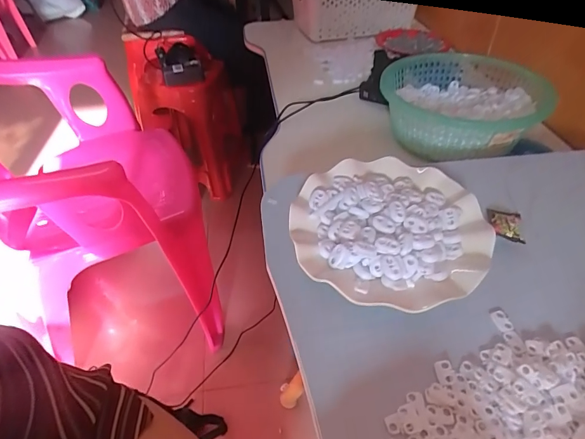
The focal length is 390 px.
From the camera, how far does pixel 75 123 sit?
1187mm

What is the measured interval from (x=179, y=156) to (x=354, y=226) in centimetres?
100.4

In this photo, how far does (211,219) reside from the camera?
1.51 meters

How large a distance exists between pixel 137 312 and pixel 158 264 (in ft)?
0.73

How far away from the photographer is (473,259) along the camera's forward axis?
0.34m

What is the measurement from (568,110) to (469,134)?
0.574 ft

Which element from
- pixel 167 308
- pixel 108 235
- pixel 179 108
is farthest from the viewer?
pixel 179 108

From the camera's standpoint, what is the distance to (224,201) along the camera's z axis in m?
1.48

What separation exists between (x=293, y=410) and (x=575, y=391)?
2.636ft

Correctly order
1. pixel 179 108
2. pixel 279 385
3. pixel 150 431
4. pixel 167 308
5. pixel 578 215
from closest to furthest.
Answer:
pixel 150 431 < pixel 578 215 < pixel 279 385 < pixel 167 308 < pixel 179 108

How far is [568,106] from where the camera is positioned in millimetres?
546

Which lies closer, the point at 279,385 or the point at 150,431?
the point at 150,431

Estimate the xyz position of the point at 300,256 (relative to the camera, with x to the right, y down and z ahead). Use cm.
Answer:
(0.7, 3.2, 34.0)

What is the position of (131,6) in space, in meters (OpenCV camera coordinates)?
(-0.990, -1.315, 2.393)

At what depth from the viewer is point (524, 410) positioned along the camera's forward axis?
10.27 inches

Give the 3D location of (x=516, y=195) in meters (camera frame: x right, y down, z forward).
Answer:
(0.237, -0.026, 0.411)

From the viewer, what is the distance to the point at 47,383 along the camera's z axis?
26.1cm

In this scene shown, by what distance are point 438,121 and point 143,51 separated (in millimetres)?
1768

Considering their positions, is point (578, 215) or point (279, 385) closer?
point (578, 215)

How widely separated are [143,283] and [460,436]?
1.03 metres

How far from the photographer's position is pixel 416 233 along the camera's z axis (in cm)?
34.5

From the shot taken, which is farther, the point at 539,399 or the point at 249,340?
the point at 249,340

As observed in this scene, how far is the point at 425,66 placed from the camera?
616mm
